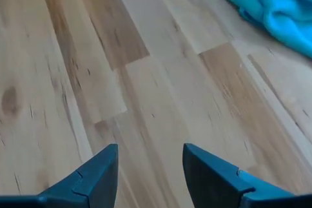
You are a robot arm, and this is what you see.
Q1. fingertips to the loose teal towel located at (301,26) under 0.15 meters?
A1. no

